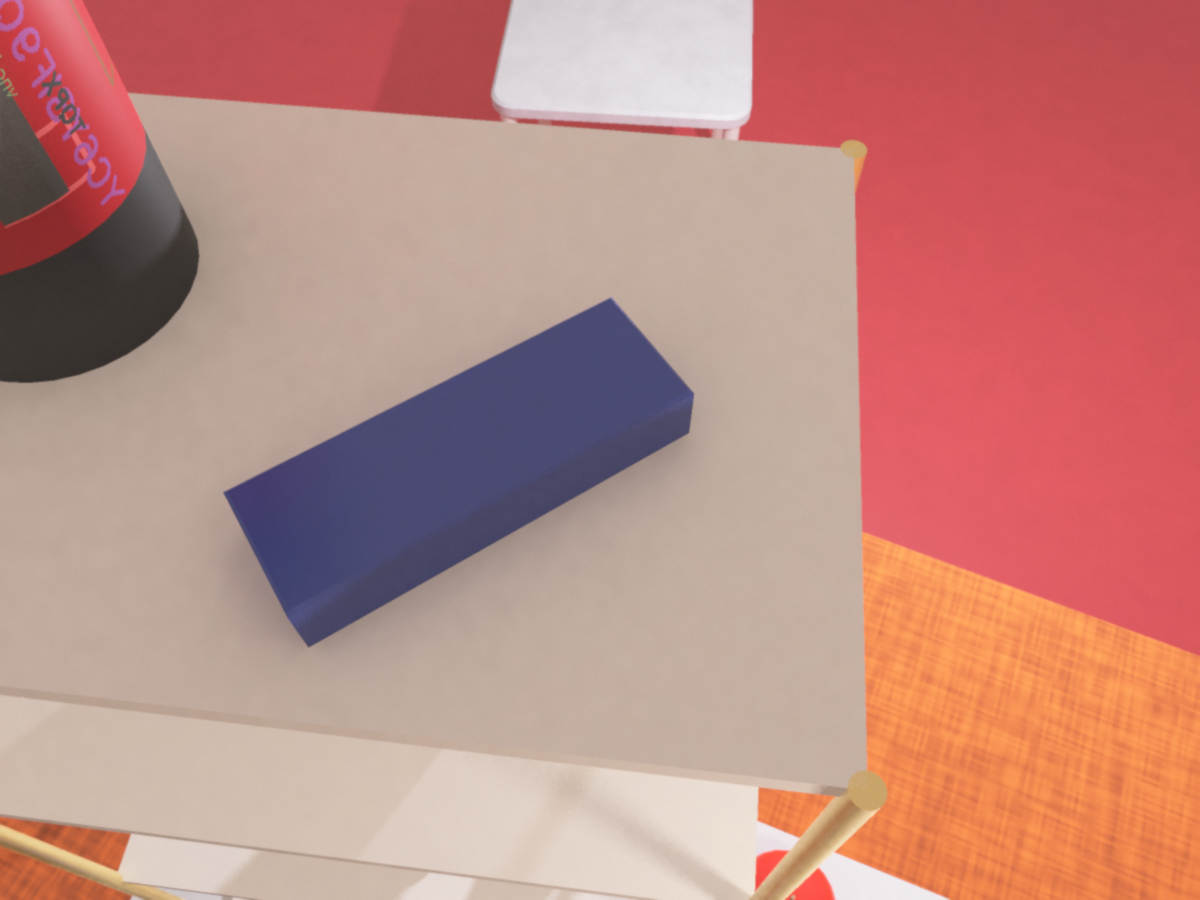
which is nearer, the block at <458, 467> or the point at <819, 883>
Format: JSON
Answer:
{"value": "block at <458, 467>"}
which is nearer, the point at <22, 735> or the point at <711, 378>
Format: JSON
Answer:
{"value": "point at <711, 378>"}
which is nearer, the point at <873, 475> or the point at <504, 323>
Format: JSON
Answer:
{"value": "point at <504, 323>"}
which is nearer, the point at <706, 542> or the point at <570, 116>
Format: JSON
Answer:
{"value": "point at <706, 542>"}
So how far is the block at <458, 467> from the point at <706, 542>? Measure in meters. Format: JSON
Answer:
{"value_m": 0.062}
Distance, the point at <22, 735> to the point at <504, 323>? Measure in meters. Format: JSON
Answer:
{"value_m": 0.289}
